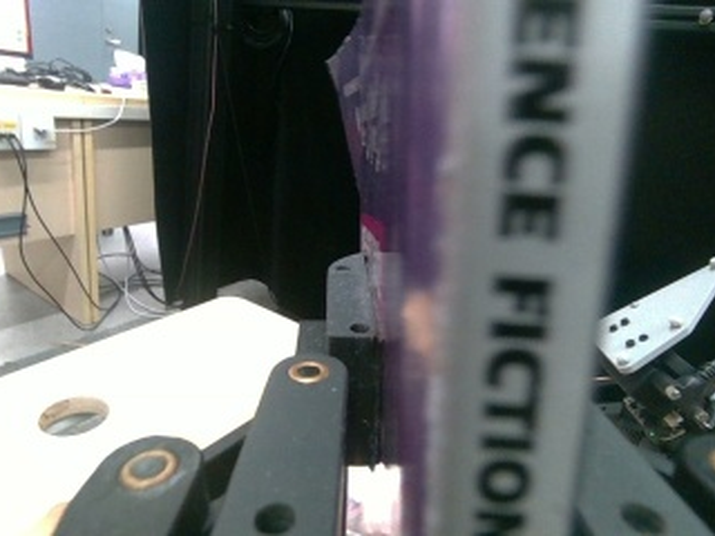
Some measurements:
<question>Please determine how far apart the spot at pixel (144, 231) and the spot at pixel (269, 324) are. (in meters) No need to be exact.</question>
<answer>It's about 1.5 m.</answer>
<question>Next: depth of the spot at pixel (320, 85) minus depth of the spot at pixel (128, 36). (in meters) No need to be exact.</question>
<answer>Just about -2.7 m.</answer>
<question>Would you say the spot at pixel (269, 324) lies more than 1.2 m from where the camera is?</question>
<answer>no</answer>
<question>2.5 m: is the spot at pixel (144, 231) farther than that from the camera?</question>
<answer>no</answer>
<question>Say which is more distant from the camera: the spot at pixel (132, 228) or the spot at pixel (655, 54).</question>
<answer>The more distant is the spot at pixel (132, 228).</answer>
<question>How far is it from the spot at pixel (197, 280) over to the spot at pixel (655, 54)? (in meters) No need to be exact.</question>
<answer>Close to 1.2 m.</answer>
